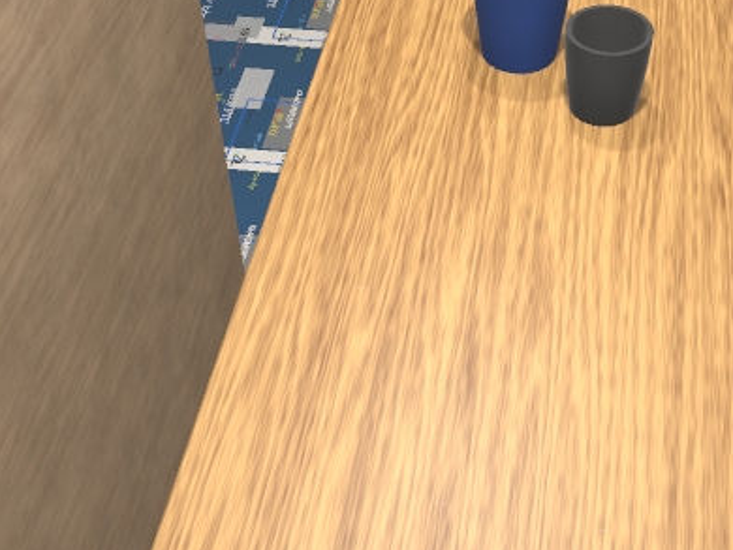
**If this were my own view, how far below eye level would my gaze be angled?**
45°

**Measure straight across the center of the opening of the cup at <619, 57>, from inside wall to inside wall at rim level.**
6 centimeters

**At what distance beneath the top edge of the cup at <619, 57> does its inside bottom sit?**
7 centimeters

